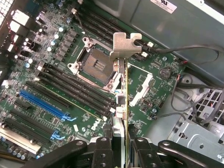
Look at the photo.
**Question:** distance camera the processor socket at pixel (93, 63)
a) 4.2 cm
b) 26.9 cm
c) 14.5 cm
d) 7.8 cm
**Answer:** b

**Question:** At what distance from the camera does pixel (110, 158) appear?
a) 8.1 cm
b) 2.9 cm
c) 4.8 cm
**Answer:** a

**Question:** 63 cm — is pixel (183, 112) closer than that to the camera?
a) Yes
b) No
**Answer:** a

**Question:** how far away is pixel (158, 107) from the camera in this shot
a) 27.6 cm
b) 15.6 cm
c) 49.1 cm
**Answer:** a

**Question:** What distance separates pixel (187, 90) from the camera?
a) 135.1 cm
b) 30.1 cm
c) 63.8 cm
d) 286.1 cm
**Answer:** b

**Question:** Which is further off, pixel (124, 141) or pixel (96, 127)?
a) pixel (96, 127)
b) pixel (124, 141)
**Answer:** a

**Question:** Tell me the distance between pixel (96, 127) and the processor socket at pixel (93, 63).
a) 12.4 cm
b) 21.3 cm
c) 36.6 cm
**Answer:** a

**Question:** how far between pixel (110, 158) and pixel (124, 141)
a) 7.0 cm
b) 4.8 cm
**Answer:** b

